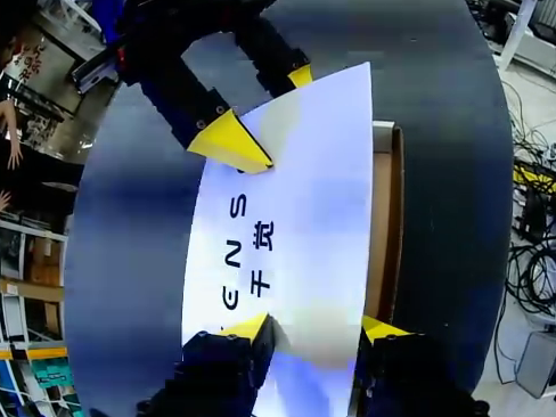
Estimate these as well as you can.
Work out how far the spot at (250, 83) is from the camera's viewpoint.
24.8cm
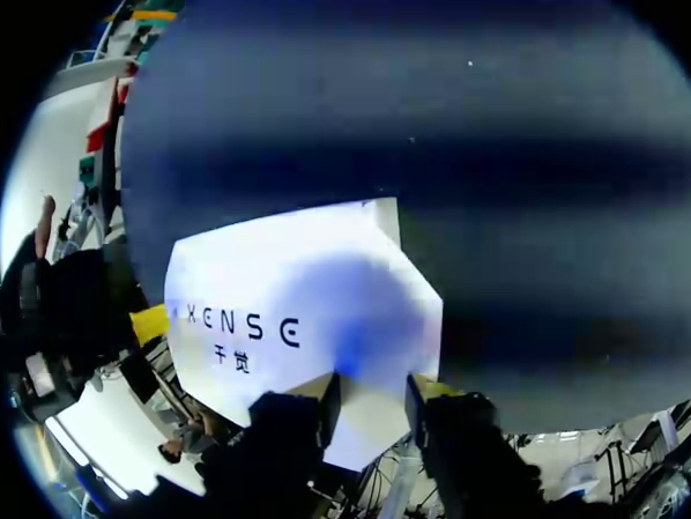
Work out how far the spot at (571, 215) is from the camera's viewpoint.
8.8cm
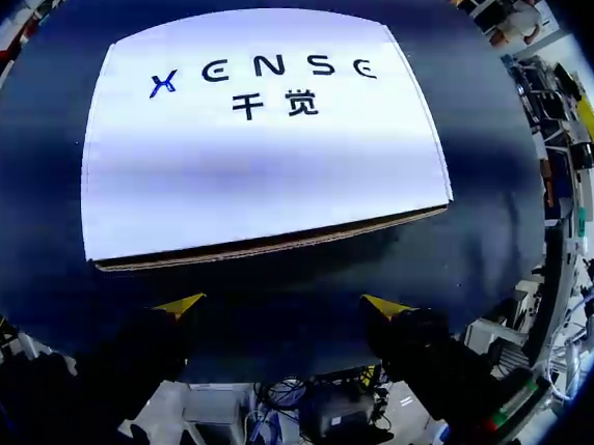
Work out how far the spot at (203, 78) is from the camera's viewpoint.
7.8cm
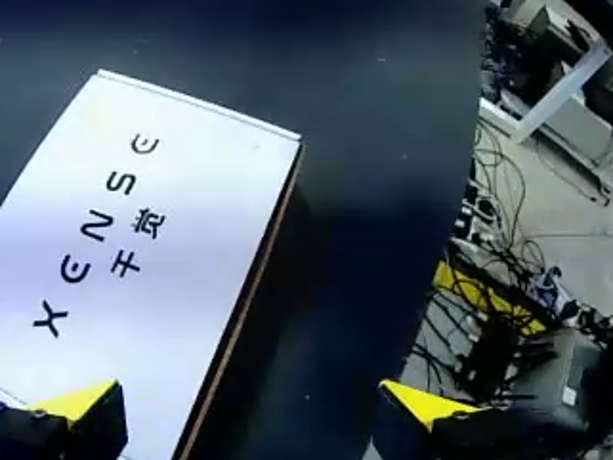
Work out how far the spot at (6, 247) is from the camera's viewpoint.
16.3cm
